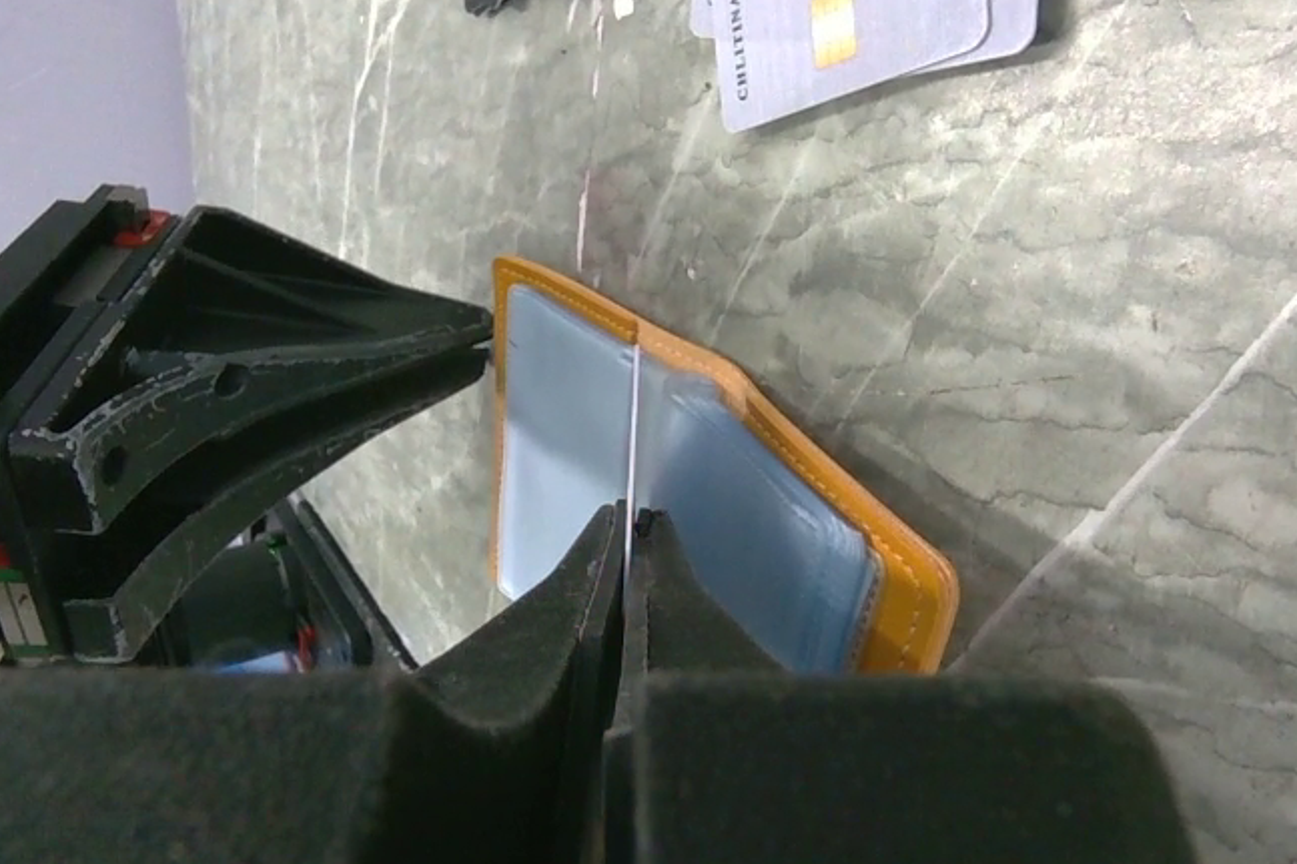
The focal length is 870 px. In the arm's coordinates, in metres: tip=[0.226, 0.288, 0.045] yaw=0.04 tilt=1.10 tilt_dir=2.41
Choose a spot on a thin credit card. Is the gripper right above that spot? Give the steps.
Thin credit card: at (836, 15)
Going straight down, the gripper lands at: (718, 507)
Error right in the image ≈ 0.017 m
Error up in the image ≈ 0.082 m
Image right, in the arm's axes = (cos(yaw), sin(yaw)) = (cos(0.04), sin(0.04)) = (0.999, 0.040)
Image up, in the arm's axes = (-sin(yaw), cos(yaw)) = (-0.040, 0.999)
Move = error right × image right + error up × image up = 0.017 × (0.999, 0.040) + 0.082 × (-0.040, 0.999) = (0.014, 0.083) m
Target = tip + move = (0.226, 0.288) + (0.014, 0.083) = (0.240, 0.371) m
Distance to move = √(0.014² + 0.083²) = 0.084 m
Lined up (within 0.02 m)? 0.084 ≥ 0.02, so no
